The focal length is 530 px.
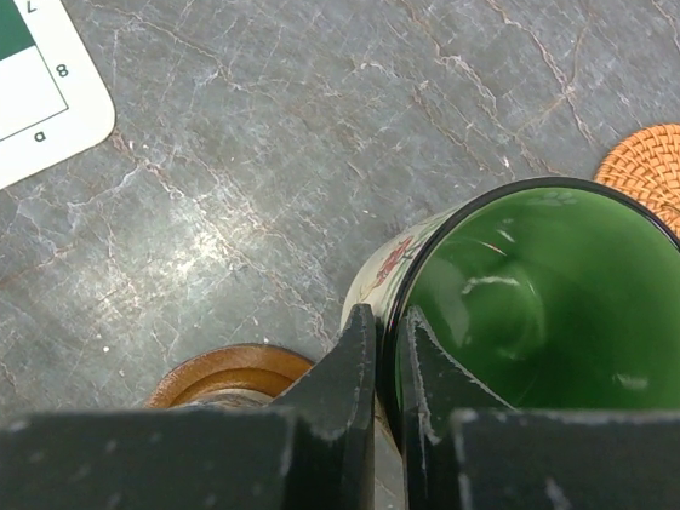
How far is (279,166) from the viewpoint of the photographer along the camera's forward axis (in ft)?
0.893

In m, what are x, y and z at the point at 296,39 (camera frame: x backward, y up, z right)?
(-0.276, 0.112, -0.022)

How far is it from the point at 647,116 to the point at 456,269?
159mm

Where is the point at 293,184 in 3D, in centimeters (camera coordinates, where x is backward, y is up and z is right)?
(-27.1, 3.6, -2.2)

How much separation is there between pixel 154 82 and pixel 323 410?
9.68 inches

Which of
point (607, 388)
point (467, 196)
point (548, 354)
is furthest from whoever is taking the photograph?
point (467, 196)

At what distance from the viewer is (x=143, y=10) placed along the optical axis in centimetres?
28.0

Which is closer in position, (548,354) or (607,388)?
(607,388)

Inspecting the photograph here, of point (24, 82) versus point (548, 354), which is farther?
point (24, 82)

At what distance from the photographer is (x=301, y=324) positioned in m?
0.266

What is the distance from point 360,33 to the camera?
0.275 m

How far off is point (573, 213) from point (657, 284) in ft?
0.107

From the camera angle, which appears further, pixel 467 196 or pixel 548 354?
pixel 467 196

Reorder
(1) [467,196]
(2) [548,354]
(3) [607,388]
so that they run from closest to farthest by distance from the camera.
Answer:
1. (3) [607,388]
2. (2) [548,354]
3. (1) [467,196]

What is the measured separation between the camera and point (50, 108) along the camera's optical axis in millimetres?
277

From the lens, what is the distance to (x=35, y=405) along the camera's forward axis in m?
0.268

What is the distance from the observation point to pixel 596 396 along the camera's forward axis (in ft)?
0.565

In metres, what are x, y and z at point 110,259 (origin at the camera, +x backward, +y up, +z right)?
(-0.272, -0.002, -0.112)

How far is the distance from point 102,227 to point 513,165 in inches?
8.31

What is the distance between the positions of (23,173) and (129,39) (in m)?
0.085

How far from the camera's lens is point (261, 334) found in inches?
10.50

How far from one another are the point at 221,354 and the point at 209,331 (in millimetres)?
14

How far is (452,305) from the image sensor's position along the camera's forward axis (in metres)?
0.204
